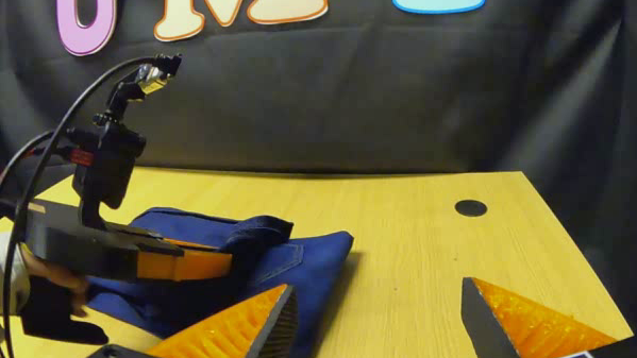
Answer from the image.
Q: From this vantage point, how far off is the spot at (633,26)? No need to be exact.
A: Approx. 16 in.
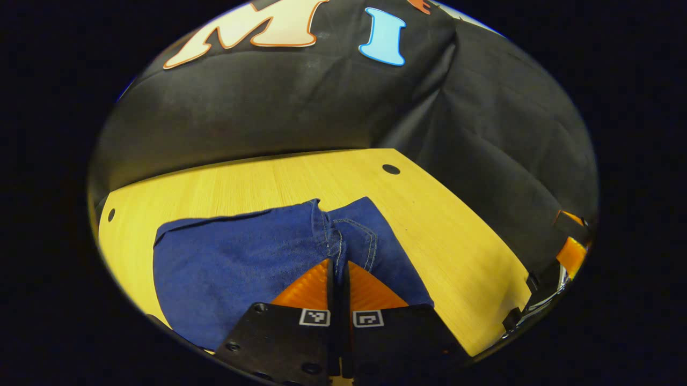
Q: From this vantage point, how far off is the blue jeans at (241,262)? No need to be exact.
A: Approx. 6 in.
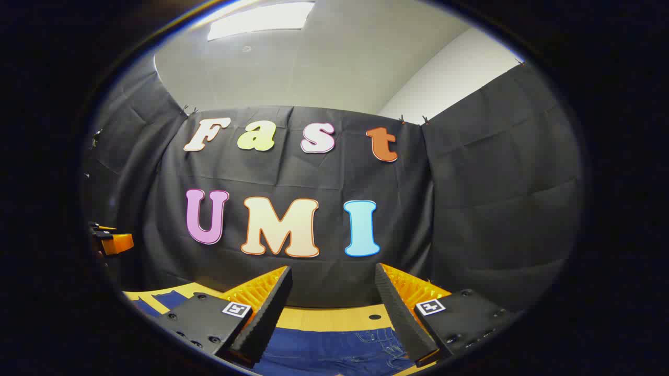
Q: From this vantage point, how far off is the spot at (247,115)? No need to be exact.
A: Approx. 27 in.
